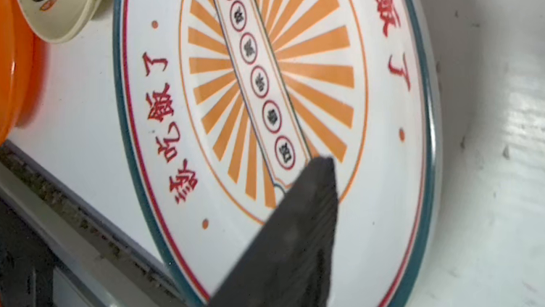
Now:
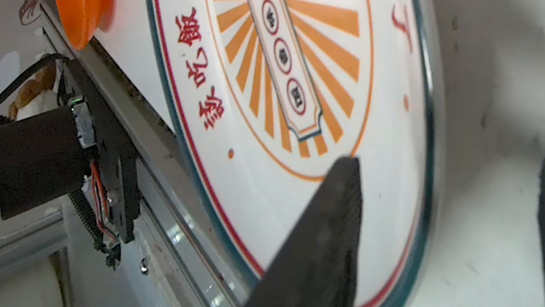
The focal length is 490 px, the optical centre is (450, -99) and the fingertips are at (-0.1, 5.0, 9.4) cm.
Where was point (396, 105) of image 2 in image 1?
[390, 141]
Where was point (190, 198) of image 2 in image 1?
[127, 292]
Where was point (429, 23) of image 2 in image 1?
[430, 64]
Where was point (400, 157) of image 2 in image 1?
[395, 184]
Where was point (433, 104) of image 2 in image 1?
[431, 130]
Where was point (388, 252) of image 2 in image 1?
[380, 279]
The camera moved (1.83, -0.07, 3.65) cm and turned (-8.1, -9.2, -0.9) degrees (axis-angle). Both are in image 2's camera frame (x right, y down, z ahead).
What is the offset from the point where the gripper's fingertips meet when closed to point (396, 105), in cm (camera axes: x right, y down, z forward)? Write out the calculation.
Same point in image 1: (390, 141)
Lens distortion: small
Corrected for the turn = (390, 141) rotated by (8.1, 9.2, 0.9) degrees = (467, 58)
Disparity in x = 467 - 396 = 71 px
Pixels from centre = 467 - 450 = 17 px
Depth = (focal length * move right - pixels from centre * move ahead) / disparity = (490 * 1.83 - 17 * 3.65) / 71 = (896.7 - 62.05) / 71 = 834.65 / 71 = 11.8 cm
Right of the camera ~ -1.3 cm
Down from the camera ~ 4.6 cm
From the fingertips = (right, down, depth) - fingertips = (-1.3, 4.6, 11.8) - (-0.1, 5.0, 9.4) = (-1.2, -0.4, 2.4) cm
Between the fingers? no
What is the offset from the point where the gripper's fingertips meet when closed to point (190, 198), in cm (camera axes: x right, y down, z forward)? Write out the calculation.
Same point in image 1: (127, 292)
Lens distortion: small
Corrected for the turn = (127, 292) rotated by (8.1, 9.2, 0.9) degrees = (248, 161)
Disparity in x = 248 - 190 = 58 px
Pixels from centre = 248 - 450 = -202 px
Depth = (focal length * move right - pixels from centre * move ahead) / disparity = (490 * 1.83 - (-202) * 3.65) / 58 = (896.7 - (-737.3)) / 58 = 1634 / 58 = 28.2 cm
Right of the camera ~ -15.1 cm
Down from the camera ~ 16.1 cm
From the fingertips = (right, down, depth) - fingertips = (-15.1, 16.1, 28.2) - (-0.1, 5.0, 9.4) = (-15.0, 11.1, 18.8) cm
Between the fingers? no
